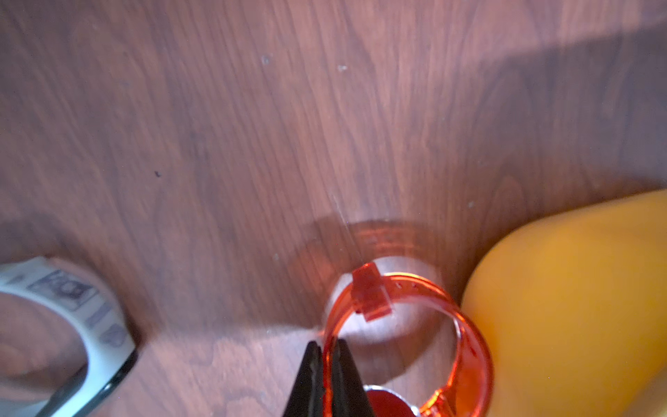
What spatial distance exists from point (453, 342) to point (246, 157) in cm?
12.4

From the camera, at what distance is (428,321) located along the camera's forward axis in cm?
11.1

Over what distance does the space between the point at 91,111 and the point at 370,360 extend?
14.3cm

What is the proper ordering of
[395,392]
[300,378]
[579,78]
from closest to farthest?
[300,378] < [579,78] < [395,392]

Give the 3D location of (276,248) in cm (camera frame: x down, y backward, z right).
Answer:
(1.4, -9.4, -2.2)

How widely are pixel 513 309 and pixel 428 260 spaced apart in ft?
0.11

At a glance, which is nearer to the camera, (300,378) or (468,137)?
(300,378)

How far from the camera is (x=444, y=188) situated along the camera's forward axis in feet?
0.31

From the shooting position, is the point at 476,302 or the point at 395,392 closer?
the point at 476,302

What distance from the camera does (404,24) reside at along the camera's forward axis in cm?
7.8

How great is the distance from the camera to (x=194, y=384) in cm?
10.7

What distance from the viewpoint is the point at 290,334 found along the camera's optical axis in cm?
10.5

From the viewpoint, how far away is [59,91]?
0.239 feet

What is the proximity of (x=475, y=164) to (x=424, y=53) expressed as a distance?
0.04 meters

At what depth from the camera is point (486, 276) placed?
0.311 feet

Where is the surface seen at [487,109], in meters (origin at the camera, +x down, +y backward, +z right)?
(-0.036, -0.089, 0.060)

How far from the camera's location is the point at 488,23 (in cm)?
8.1

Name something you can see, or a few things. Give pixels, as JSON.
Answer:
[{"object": "translucent red watch", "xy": [469, 345]}, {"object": "yellow storage box", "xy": [577, 306]}]
